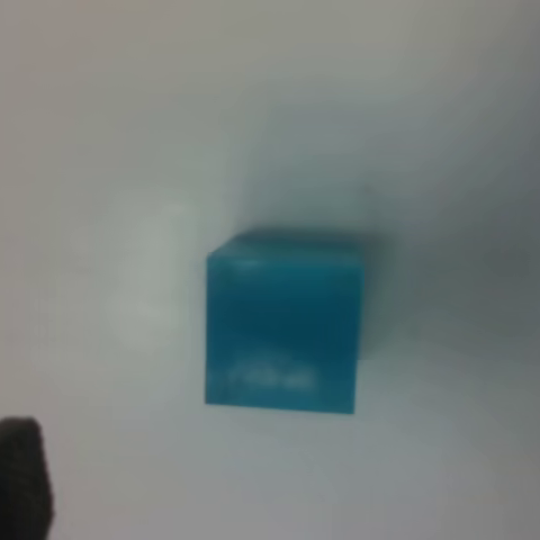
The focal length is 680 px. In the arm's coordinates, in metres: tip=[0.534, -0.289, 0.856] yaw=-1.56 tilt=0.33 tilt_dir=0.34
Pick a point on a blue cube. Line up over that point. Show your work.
Blue cube: pixel (284, 291)
Going straight down, the gripper lands at: (321, 367)
Gap right in the picture ≈ -0.010 m
Gap up in the picture ≈ 0.019 m
Picture right, in the arm's axes = (cos(yaw), sin(yaw)) = (cos(-1.56), sin(-1.56)) = (0.011, -1.000)
Picture up, in the arm's axes = (-sin(yaw), cos(yaw)) = (1.000, 0.011)
Move = gap right · picture right + gap up · picture up = -0.010 · (0.011, -1.000) + 0.019 · (1.000, 0.011) = (0.019, 0.010) m
New position = tip + move = (0.534, -0.289) + (0.019, 0.010) = (0.553, -0.279) m
Length of the move = √(0.019² + 0.010²) = 0.021 m
Lined up to begin with (within 0.02 m)? 0.021 ≥ 0.02, so no
